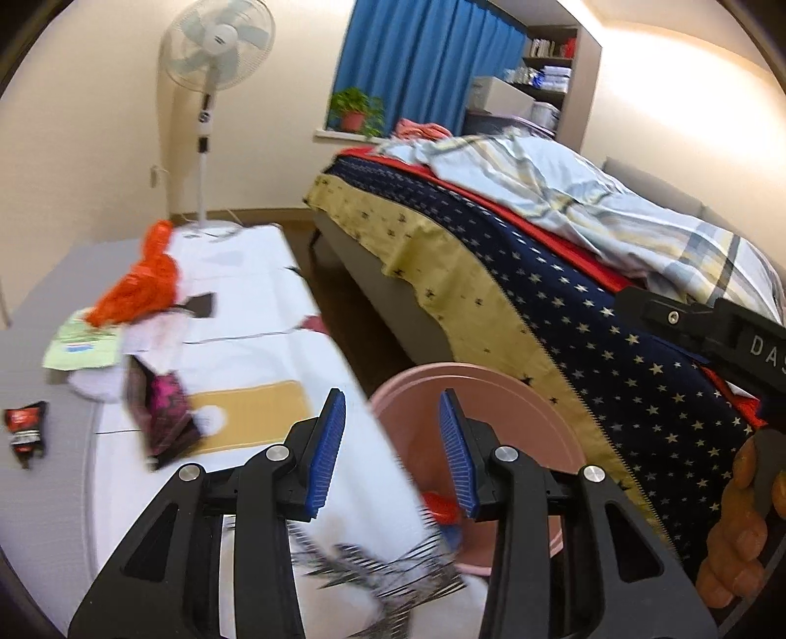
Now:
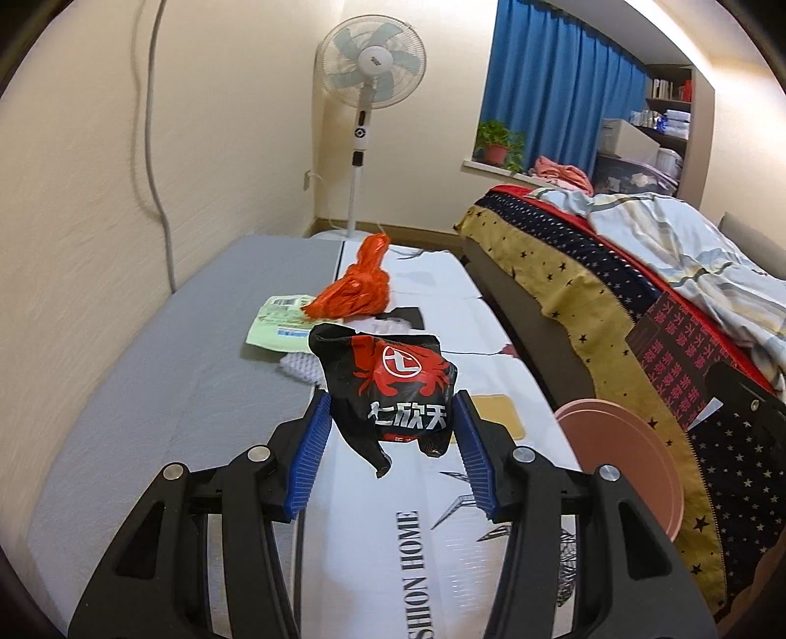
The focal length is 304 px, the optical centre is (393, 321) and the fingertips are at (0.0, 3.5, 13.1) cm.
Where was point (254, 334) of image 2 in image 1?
[50, 357]
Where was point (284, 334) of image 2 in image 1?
[72, 351]
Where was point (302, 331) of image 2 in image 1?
[88, 343]
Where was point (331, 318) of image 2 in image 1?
[114, 323]
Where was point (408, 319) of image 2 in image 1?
[192, 308]
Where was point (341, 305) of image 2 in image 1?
[122, 307]
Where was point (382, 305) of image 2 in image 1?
[169, 298]
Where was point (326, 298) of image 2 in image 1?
[103, 302]
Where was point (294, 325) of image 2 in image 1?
[82, 339]
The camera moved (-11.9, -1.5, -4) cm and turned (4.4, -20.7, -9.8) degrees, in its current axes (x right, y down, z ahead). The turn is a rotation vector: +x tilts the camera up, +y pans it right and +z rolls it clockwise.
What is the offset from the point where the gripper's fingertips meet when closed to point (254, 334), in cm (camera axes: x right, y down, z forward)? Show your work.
Match in image 1: (50, 357)
Lens distortion: too large to triangulate
Estimated depth ~ 28.3 cm
Right of the camera ~ -14.0 cm
Down from the camera ~ 1.4 cm
Offset = (right, down, depth) - fingertips = (-14.0, 1.4, 28.3) - (0.0, 3.5, 13.1) = (-14.0, -2.1, 15.2) cm
Between the fingers? no
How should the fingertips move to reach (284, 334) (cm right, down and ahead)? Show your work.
Match in image 1: (72, 351)
Lens distortion: too large to triangulate
Estimated depth ~ 29.5 cm
Right of the camera ~ -11.2 cm
Down from the camera ~ 1.4 cm
Offset = (right, down, depth) - fingertips = (-11.2, 1.4, 29.5) - (0.0, 3.5, 13.1) = (-11.2, -2.1, 16.4) cm
Between the fingers? no
